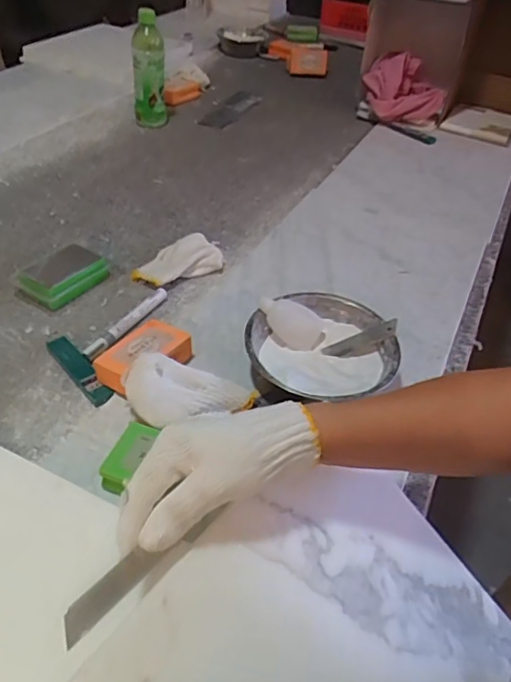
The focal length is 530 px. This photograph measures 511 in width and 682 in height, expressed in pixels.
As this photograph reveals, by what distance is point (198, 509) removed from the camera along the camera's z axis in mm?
343

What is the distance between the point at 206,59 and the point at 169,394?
48.95 inches

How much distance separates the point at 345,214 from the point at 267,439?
595 mm

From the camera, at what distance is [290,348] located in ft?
1.988

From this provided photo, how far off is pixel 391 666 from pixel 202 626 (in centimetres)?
16.2

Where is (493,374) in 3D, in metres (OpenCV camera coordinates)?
(0.184, 0.025, 0.409)

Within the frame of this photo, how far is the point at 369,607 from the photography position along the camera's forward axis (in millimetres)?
415

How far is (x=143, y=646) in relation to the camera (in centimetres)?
31.5

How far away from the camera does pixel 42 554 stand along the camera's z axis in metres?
0.411

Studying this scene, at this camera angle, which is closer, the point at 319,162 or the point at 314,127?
the point at 319,162

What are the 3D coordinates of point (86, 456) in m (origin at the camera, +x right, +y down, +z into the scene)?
(-0.162, 0.111, 0.508)

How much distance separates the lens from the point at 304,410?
1.218ft

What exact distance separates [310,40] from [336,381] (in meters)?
1.431

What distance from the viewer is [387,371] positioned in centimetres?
55.6

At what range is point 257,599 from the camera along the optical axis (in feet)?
1.201

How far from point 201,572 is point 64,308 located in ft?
1.374

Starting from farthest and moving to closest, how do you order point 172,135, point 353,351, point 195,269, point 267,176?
point 172,135
point 267,176
point 195,269
point 353,351

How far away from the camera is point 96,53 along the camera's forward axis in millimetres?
1310

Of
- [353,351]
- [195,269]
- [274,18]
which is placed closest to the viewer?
[353,351]

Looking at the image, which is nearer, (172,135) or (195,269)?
(195,269)

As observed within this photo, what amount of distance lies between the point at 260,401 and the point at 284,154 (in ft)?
2.080

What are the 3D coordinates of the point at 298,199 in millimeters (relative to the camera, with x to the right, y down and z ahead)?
(73, -240, 902)

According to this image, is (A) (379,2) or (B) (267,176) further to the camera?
(A) (379,2)
